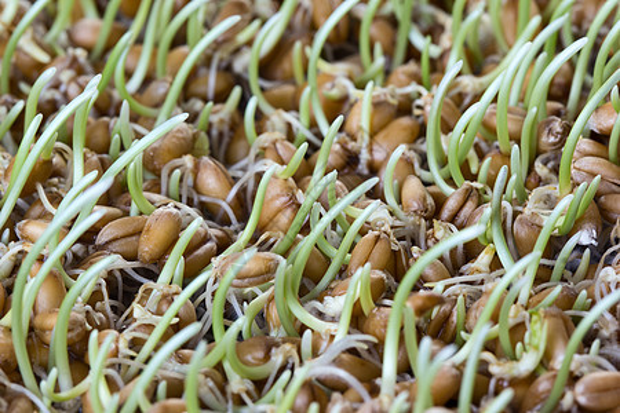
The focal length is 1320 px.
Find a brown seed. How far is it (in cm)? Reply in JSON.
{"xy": [217, 187], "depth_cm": 11.5}
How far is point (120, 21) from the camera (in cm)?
14.2
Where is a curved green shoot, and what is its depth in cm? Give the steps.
Pixel: (404, 295)
Edges: (382, 394), (467, 227)
Span in the image = sqrt((467 - 382)^2 + (394 - 227)^2) = 187 px
Real span: about 1.3 cm
Distance from the camera = focal length * real span / span in the image = 1320 * 1.3 / 187 = 9.2 cm
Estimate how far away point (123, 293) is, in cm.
10.9
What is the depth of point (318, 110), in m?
0.124
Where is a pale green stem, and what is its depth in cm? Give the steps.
Pixel: (22, 281)
Edges: (22, 377), (86, 176)
Span in the image = sqrt((86 - 22)^2 + (377 - 176)^2) = 211 px
Real span: about 1.6 cm
Distance from the camera = focal length * real span / span in the image = 1320 * 1.6 / 211 = 10.0 cm
